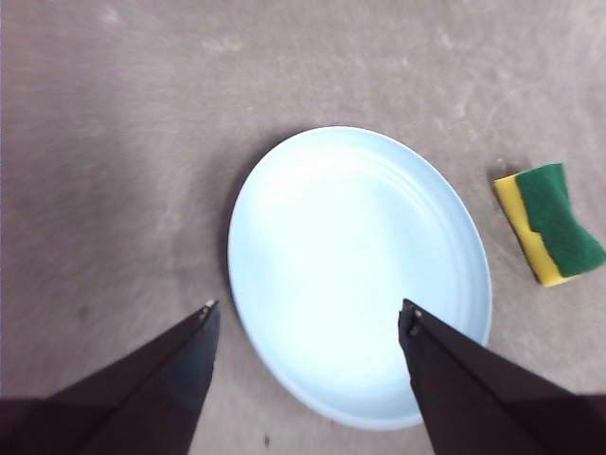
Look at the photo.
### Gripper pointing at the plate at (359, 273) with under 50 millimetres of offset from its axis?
No

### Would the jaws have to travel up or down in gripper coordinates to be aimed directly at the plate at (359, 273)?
Move the gripper down.

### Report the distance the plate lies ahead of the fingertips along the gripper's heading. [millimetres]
166 millimetres ahead.

